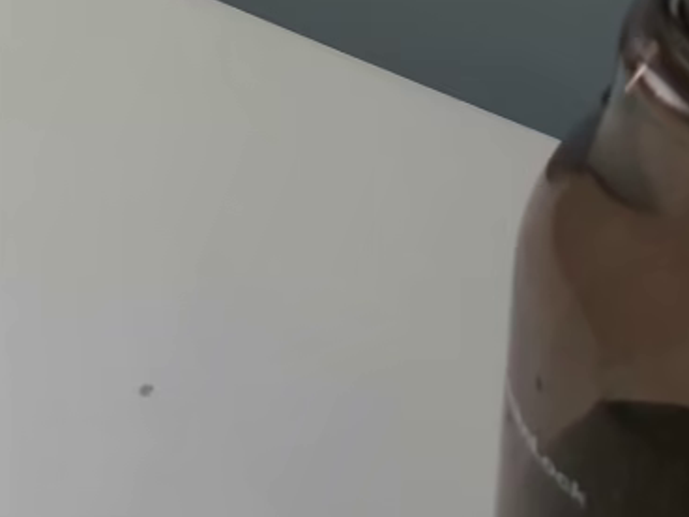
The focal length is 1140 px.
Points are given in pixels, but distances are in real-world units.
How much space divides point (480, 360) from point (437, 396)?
17mm

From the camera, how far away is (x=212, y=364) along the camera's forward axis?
339mm

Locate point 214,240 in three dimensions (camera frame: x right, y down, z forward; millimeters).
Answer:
(-42, -6, 366)

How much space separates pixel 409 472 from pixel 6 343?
12.5 centimetres

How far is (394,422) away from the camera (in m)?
0.33

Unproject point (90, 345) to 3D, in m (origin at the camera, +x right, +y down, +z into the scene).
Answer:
(-0.076, 0.026, 0.338)

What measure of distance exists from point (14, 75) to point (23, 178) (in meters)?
0.05

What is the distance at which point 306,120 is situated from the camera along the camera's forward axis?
0.40m

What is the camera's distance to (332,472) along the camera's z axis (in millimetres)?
322

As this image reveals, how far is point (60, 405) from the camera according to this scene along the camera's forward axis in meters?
0.33

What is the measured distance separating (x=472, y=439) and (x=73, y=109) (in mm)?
185

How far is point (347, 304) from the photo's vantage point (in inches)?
14.07

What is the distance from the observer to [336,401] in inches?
13.24

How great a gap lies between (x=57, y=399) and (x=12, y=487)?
1.15 inches

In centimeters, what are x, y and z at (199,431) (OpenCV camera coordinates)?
(-4.1, 5.0, 32.4)

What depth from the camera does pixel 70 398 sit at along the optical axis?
1.072 feet

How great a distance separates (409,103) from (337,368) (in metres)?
0.11

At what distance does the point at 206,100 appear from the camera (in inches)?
16.00
